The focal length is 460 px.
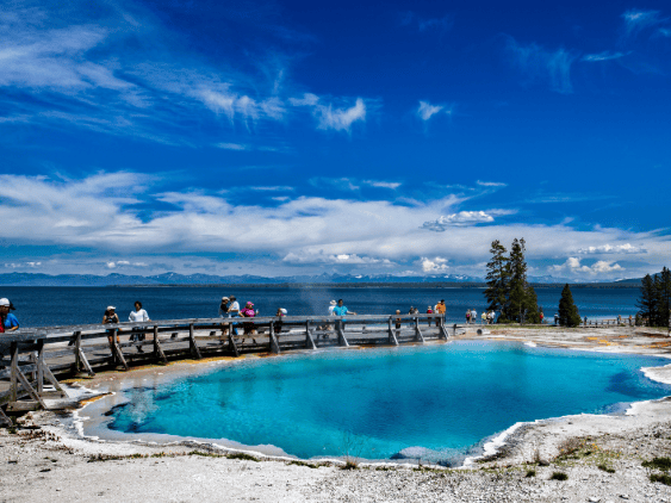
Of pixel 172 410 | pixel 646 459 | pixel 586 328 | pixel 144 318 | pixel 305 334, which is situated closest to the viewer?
pixel 646 459

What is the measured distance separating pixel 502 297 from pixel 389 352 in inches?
1481

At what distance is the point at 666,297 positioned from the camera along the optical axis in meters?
78.0

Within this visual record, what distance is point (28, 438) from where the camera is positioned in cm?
935

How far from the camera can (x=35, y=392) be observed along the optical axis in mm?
11107

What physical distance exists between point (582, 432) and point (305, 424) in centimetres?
647

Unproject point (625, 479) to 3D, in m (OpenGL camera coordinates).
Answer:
(4.30, -3.40, -6.75)

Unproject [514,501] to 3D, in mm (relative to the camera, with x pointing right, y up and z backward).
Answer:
(2393, -3347, -6124)

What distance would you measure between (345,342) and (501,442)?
15729 mm

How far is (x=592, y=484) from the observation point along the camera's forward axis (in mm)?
6600

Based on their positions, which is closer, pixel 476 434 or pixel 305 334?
pixel 476 434

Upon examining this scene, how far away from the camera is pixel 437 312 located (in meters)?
30.3

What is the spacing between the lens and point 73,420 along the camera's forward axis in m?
10.9

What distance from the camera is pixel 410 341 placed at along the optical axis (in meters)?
28.0

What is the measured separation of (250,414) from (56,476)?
239 inches

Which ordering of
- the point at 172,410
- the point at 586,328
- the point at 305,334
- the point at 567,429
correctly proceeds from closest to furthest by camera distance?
the point at 567,429 → the point at 172,410 → the point at 305,334 → the point at 586,328

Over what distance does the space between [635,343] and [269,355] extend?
2105cm

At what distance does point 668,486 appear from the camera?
251 inches

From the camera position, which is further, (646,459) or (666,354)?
(666,354)

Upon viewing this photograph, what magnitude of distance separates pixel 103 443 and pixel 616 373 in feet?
61.0

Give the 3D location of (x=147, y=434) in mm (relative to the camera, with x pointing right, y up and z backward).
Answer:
(-4137, -4040, -10347)

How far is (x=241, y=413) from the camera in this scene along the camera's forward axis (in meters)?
12.9

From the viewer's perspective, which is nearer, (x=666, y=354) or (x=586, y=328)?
(x=666, y=354)
